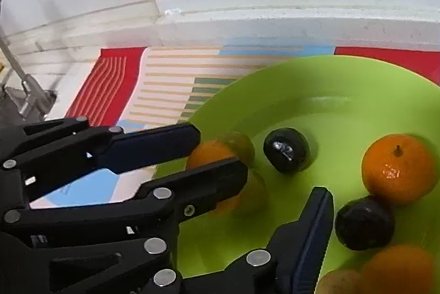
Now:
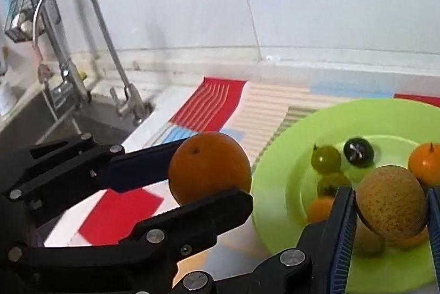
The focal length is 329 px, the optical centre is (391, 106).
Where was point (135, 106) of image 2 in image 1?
[37, 100]
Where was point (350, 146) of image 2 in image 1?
[273, 144]
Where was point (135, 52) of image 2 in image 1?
[35, 30]
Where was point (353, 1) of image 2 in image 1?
out of view
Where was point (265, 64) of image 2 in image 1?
[164, 23]
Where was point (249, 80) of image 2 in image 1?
[148, 47]
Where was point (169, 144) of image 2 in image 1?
moved
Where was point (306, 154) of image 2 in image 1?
hidden
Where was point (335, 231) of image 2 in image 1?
on the gripper
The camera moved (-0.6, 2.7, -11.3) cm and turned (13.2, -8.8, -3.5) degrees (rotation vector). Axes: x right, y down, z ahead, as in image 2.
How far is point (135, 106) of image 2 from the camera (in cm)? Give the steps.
In image 1: (37, 100)
Lens distortion: too large to triangulate
Estimated depth ≈ 40.4 cm
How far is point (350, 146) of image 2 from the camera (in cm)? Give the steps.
In image 1: (273, 144)
Lens distortion: too large to triangulate
Estimated depth ≈ 29.7 cm
